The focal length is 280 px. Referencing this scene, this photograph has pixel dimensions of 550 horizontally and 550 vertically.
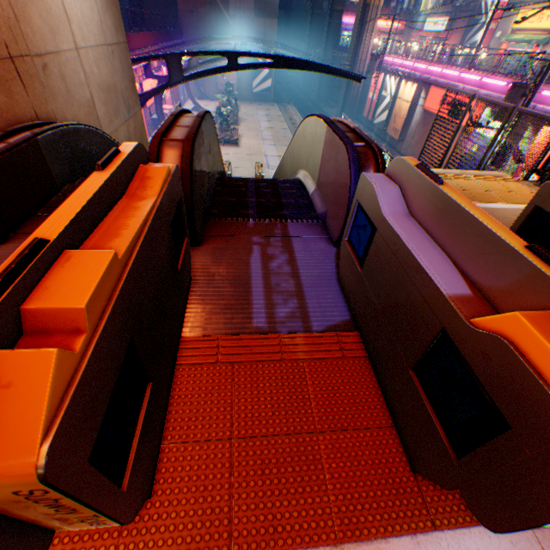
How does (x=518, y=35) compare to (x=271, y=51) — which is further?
(x=518, y=35)

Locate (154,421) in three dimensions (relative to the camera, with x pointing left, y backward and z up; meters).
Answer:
(0.64, -1.47, -0.78)

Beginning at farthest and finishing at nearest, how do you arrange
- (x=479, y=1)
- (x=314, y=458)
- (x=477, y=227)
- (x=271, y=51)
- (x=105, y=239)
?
(x=479, y=1) → (x=271, y=51) → (x=314, y=458) → (x=477, y=227) → (x=105, y=239)

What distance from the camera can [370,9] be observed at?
2794cm

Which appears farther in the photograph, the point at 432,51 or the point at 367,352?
the point at 432,51

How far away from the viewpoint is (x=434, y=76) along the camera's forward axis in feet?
72.4

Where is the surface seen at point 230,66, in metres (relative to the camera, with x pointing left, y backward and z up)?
(2.20, -13.64, 10.34)

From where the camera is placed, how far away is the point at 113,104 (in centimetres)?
639

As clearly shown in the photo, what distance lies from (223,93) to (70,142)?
3268 cm

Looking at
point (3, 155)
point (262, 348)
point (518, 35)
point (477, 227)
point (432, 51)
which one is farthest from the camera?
point (432, 51)

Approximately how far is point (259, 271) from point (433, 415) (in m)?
1.85

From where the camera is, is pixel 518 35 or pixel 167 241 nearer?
pixel 167 241

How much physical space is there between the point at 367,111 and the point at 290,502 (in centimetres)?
3762

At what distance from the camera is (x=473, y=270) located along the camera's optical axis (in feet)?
4.64

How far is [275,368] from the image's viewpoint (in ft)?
6.63

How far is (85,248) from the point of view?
115 cm

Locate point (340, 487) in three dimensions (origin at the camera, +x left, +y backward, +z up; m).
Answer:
(-0.36, -1.51, -1.17)

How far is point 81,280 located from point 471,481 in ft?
5.78

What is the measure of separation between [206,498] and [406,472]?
1.13 meters

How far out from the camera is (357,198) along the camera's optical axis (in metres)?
2.34

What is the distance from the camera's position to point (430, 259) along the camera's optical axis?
1.56 metres

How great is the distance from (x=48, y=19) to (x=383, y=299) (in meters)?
6.32

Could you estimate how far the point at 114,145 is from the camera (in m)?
5.31
